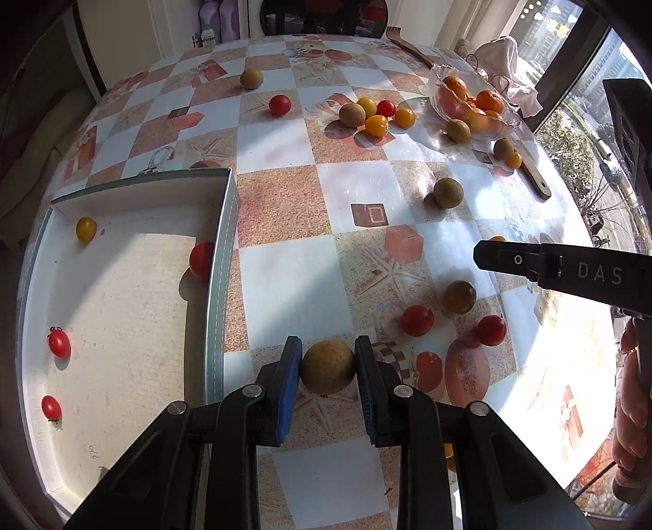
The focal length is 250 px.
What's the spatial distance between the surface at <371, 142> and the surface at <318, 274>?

Roughly 5 inches

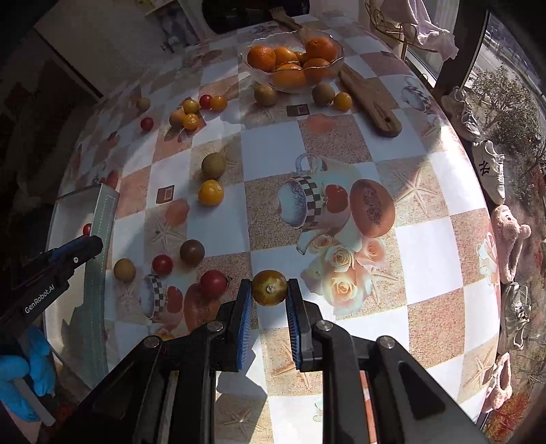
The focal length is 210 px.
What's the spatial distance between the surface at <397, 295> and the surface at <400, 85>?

Roughly 10 inches

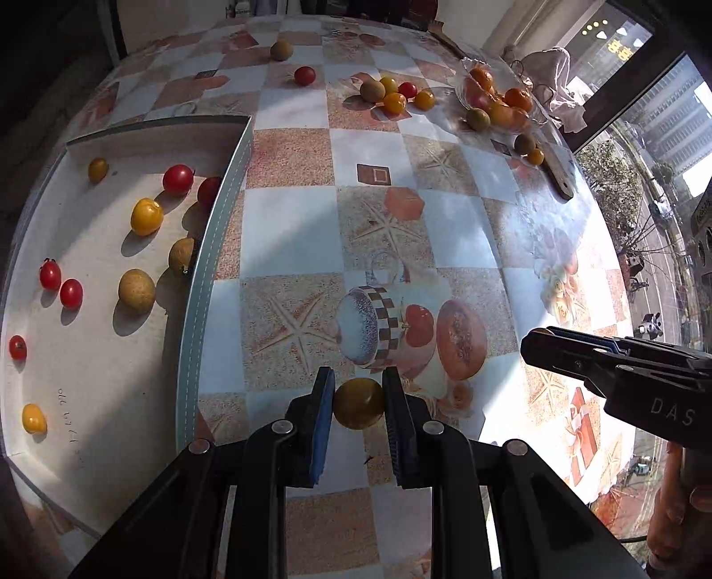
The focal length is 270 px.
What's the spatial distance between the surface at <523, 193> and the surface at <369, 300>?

Roughly 8 inches

